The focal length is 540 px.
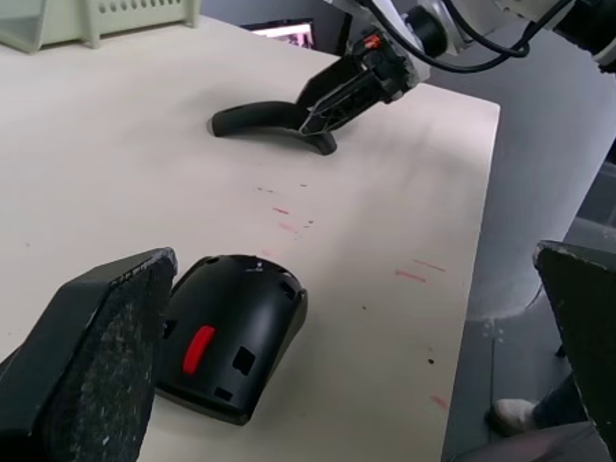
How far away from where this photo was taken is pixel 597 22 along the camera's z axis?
39.2cm

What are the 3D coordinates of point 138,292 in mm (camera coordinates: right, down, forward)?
(-26, 10, 84)

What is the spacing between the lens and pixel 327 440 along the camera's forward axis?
215 millimetres

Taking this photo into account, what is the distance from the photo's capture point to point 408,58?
42.2 cm

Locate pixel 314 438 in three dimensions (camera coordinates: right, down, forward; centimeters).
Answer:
(0.3, 8.2, 21.5)

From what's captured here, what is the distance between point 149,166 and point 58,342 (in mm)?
324

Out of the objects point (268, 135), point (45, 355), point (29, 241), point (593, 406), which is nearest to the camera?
point (45, 355)

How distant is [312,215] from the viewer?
14.32 inches

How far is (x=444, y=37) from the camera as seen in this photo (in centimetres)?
43.4

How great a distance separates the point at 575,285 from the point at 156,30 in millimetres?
685

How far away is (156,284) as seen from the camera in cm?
9.4

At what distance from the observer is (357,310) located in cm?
28.8

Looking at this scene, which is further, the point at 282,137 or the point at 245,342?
the point at 282,137

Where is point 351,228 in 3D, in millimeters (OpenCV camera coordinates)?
(29, -1, 360)

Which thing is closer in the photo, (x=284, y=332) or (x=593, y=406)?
(x=593, y=406)

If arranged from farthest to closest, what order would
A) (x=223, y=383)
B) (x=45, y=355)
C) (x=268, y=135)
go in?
1. (x=268, y=135)
2. (x=223, y=383)
3. (x=45, y=355)

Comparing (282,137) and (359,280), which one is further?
(282,137)

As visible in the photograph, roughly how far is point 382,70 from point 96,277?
0.382 m

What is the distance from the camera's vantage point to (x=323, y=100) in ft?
1.418

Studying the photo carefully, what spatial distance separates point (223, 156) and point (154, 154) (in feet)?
0.170

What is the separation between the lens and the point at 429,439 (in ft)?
0.739

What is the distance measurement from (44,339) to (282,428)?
16.5 centimetres

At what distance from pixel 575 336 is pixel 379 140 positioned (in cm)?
42.7
